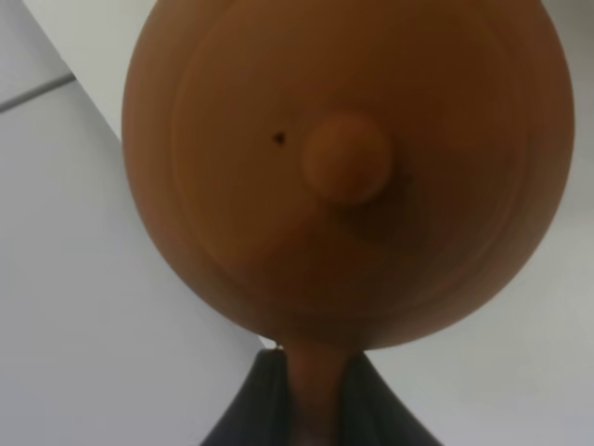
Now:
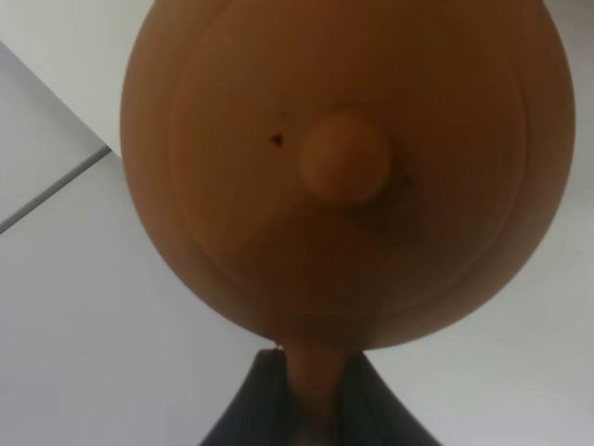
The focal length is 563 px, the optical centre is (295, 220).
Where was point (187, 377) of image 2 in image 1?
[110, 329]
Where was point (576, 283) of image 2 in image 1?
[514, 289]
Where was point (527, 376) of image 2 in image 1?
[446, 375]
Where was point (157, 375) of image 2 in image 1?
[79, 321]
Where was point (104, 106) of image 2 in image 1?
[79, 30]
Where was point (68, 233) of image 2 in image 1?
[13, 155]
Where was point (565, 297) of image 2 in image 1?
[500, 301]
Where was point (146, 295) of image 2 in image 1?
[83, 236]
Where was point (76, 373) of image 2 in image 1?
out of view
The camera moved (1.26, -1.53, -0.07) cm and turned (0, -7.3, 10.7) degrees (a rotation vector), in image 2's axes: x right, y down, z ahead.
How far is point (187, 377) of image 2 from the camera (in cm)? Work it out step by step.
Match in image 1: (110, 329)
Lens distortion: small
Without the rotation = (110, 329) rotated by (0, 7.3, -10.7) degrees = (209, 351)
Parallax in y = 351 - 377 = -26 px
Pixels from centre = 351 - 220 = 131 px
Depth = (focal length * move down - pixels from centre * move ahead) / parallax = (563 * (-1.53) - 131 * (-0.07)) / (-26) = (-861.39 - (-9.17)) / (-26) = -852.22 / (-26) = 32.8 cm
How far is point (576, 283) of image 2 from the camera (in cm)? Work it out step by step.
Match in image 1: (514, 289)
Lens distortion: small
Without the rotation = (514, 289) rotated by (0, 7.3, -10.7) degrees = (611, 242)
Parallax in y = 242 - 283 = -41 px
Pixels from centre = 242 - 220 = 22 px
Depth = (focal length * move down - pixels from centre * move ahead) / parallax = (563 * (-1.53) - 22 * (-0.07)) / (-41) = (-861.39 - (-1.54)) / (-41) = -859.85 / (-41) = 21.0 cm
